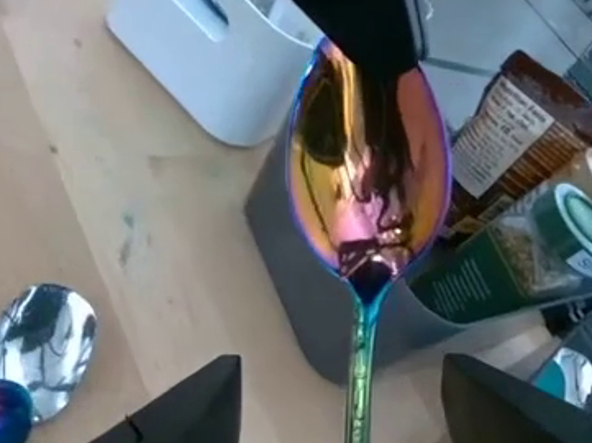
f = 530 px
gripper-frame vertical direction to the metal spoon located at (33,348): Down
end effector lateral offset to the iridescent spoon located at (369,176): Right by 6 mm
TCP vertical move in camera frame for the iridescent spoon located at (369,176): Up
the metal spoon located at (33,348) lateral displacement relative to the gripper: Left by 99 mm
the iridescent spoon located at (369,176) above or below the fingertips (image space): Above
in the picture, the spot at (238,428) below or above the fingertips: Below
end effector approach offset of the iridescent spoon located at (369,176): 13 mm
